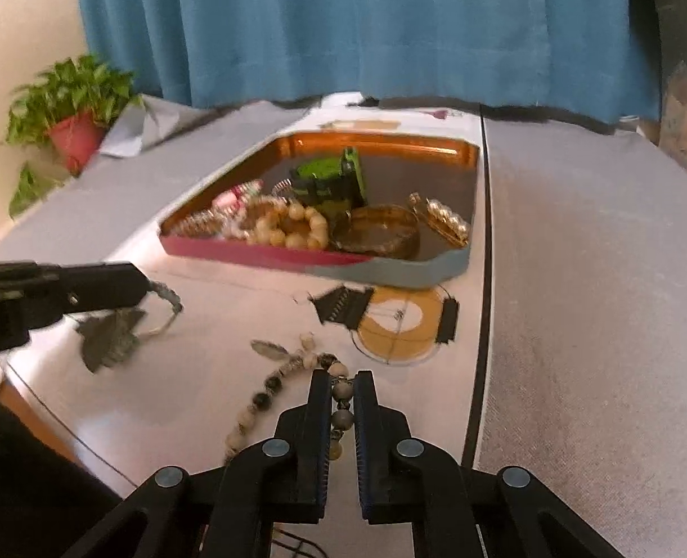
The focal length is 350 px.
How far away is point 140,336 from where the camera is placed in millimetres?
187

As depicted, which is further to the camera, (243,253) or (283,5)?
(283,5)

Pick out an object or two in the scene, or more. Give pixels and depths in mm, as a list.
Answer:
- blue curtain (355, 4): 475 mm
- potted green plant (68, 117): 542 mm
- white-covered table (592, 314): 161 mm

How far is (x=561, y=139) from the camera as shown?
408 millimetres

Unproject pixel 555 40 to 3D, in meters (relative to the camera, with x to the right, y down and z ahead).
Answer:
(0.345, -0.391, 0.385)

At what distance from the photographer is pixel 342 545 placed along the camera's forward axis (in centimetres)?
9.4

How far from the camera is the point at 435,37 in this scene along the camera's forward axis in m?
0.462

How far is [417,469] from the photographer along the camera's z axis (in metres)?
0.070

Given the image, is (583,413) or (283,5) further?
(283,5)

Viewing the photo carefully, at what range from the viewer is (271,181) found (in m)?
0.356

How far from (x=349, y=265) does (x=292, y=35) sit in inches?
23.20

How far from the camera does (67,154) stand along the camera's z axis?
581mm

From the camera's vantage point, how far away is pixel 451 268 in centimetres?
19.1

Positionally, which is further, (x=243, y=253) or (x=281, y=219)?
(x=281, y=219)

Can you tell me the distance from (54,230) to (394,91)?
59.8 cm

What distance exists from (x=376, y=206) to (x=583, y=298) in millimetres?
162

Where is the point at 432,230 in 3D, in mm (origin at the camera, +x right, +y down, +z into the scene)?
(64, -35, 241)

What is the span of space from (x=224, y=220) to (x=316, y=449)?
245mm
